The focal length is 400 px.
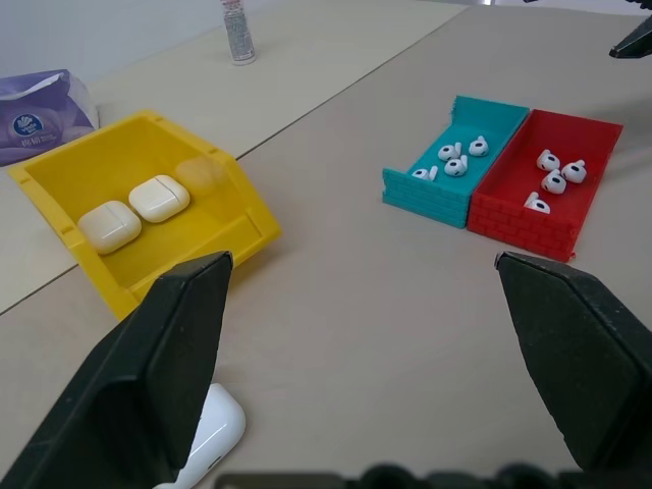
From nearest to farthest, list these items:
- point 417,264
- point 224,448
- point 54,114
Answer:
point 224,448 → point 417,264 → point 54,114

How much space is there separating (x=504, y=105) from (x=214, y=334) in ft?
1.21

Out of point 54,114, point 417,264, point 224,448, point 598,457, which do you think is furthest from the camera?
point 54,114

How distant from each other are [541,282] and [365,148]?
1.056 feet

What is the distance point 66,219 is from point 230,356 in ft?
0.42

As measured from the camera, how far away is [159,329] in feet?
0.21

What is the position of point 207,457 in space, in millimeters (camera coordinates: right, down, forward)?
(-53, 94, 177)

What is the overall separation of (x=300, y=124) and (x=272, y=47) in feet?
0.92

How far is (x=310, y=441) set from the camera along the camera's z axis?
0.19 m

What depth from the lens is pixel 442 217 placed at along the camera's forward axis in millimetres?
298

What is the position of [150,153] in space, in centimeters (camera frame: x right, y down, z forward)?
(-15.4, -8.2, 34.9)

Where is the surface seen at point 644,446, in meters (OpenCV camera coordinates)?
(0.049, 0.031, 0.061)

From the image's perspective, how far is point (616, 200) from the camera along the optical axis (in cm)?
29.5

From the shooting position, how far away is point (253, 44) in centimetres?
65.2

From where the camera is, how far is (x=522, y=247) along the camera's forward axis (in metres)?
0.27

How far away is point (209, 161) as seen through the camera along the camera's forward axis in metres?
0.27

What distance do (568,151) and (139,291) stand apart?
35.8 cm

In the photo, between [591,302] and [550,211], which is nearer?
[591,302]

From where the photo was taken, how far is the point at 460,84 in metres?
0.47

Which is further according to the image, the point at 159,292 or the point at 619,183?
the point at 619,183

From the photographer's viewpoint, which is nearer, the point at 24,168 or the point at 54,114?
the point at 24,168

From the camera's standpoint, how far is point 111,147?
33.7 cm

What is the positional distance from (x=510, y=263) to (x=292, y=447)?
0.15 meters
